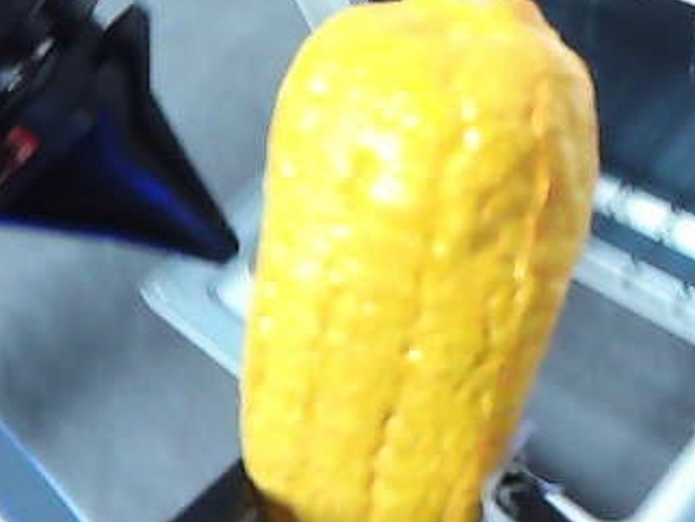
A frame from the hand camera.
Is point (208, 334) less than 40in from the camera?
yes
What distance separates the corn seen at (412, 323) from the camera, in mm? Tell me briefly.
The camera sees the corn seen at (412, 323) at a depth of 101mm.
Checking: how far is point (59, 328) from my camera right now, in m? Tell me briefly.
The camera is separated from point (59, 328) by 0.569m.
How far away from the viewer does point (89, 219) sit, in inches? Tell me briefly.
Point (89, 219) sits 14.0in from the camera.
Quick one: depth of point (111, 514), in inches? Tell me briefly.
The camera sees point (111, 514) at a depth of 19.5in.
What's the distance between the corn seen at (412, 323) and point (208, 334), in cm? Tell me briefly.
The direct distance between the corn seen at (412, 323) and point (208, 334) works out to 44.0cm.
